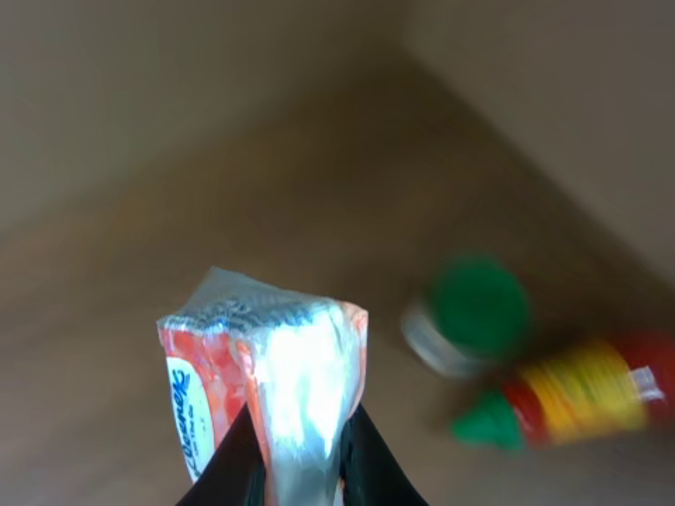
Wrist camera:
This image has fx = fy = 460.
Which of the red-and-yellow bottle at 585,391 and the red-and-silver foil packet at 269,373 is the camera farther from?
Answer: the red-and-yellow bottle
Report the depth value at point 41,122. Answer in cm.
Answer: roughly 34.6 centimeters
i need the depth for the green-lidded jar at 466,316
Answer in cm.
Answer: roughly 33.5 centimeters
